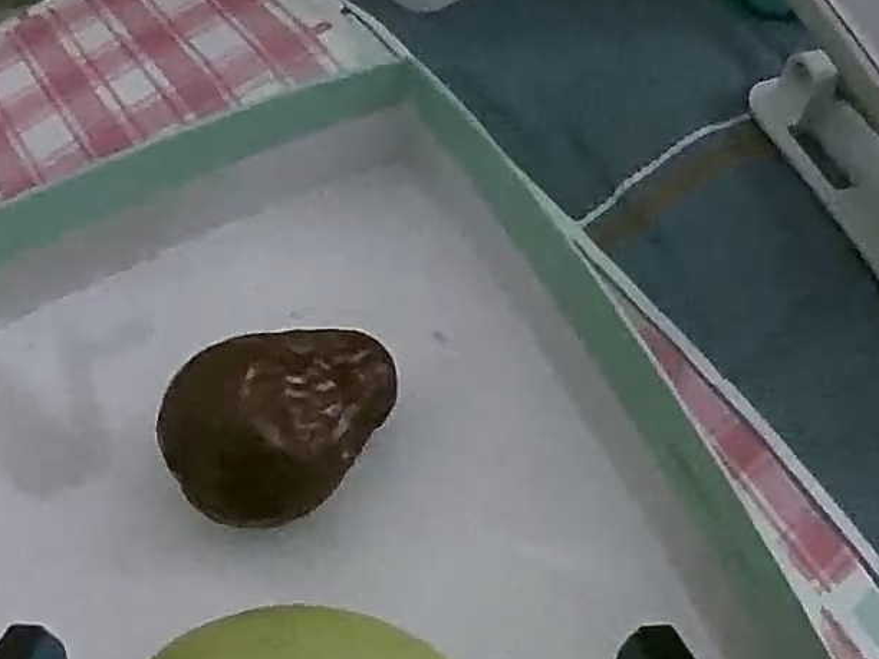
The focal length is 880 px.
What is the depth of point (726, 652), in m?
0.149
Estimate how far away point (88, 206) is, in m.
0.184
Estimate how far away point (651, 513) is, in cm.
16.2
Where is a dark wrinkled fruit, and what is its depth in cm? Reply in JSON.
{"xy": [263, 422], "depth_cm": 15.0}
